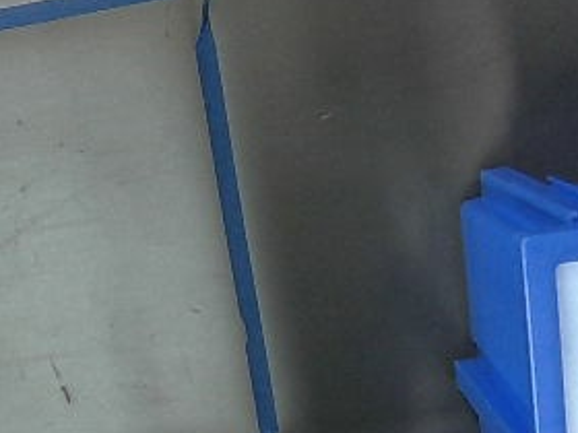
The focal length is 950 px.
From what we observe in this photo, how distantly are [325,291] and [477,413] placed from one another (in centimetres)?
10.5

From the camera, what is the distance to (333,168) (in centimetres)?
48.1

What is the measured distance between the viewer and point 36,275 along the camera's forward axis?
1.576 ft

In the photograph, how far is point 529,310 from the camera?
0.35 m

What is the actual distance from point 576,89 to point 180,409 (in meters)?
0.25

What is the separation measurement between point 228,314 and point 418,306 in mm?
97

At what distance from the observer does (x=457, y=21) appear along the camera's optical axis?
0.47 metres

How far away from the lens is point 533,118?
48.3 centimetres

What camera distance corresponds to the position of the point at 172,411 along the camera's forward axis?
1.641 feet

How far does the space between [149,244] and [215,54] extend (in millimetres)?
101

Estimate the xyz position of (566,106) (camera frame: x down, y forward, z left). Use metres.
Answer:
(-0.053, 0.483, -0.133)

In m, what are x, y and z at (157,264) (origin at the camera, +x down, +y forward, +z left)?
(0.025, 0.484, 0.067)

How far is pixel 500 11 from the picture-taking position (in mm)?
472

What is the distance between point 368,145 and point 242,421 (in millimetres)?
159

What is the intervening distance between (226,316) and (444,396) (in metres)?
0.12

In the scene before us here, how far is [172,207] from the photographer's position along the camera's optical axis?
1.571ft

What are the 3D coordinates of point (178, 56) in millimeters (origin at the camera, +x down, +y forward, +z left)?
(-78, 464, 54)

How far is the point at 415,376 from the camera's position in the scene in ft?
1.66
